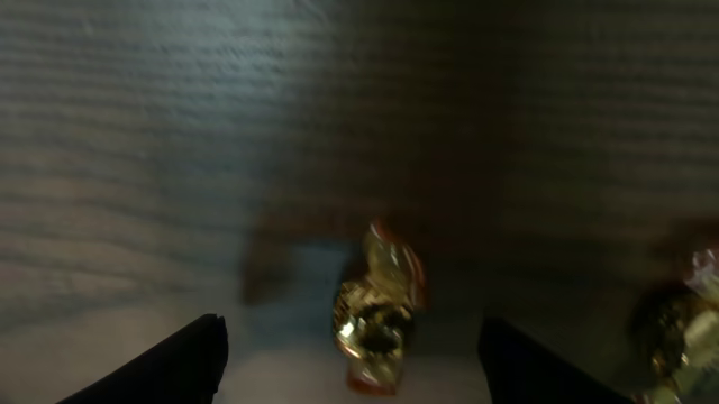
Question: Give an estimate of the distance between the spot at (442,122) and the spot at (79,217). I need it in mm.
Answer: 96 millimetres

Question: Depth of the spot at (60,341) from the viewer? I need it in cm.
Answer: 11.4 centimetres

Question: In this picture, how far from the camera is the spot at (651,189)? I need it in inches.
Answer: 3.4 inches

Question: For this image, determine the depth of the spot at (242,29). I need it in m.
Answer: 0.078 metres

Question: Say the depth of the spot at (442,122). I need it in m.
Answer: 0.083 metres

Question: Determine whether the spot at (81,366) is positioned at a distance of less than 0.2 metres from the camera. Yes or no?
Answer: yes

